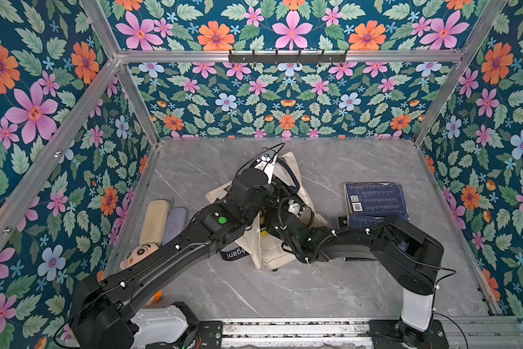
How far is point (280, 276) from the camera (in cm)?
85.6
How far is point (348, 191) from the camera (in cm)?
99.9
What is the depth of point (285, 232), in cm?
70.2
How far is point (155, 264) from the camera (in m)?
0.45
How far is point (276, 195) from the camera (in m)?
0.67
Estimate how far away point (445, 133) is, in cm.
108.7
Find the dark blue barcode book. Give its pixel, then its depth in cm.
(380, 198), 97.2 cm
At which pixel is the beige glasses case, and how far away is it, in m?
(156, 215), 0.954 m
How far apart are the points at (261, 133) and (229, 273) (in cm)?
61.6
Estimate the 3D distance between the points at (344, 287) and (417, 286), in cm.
38.6
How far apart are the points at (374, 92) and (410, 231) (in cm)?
71.1
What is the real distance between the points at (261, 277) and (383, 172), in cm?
63.8
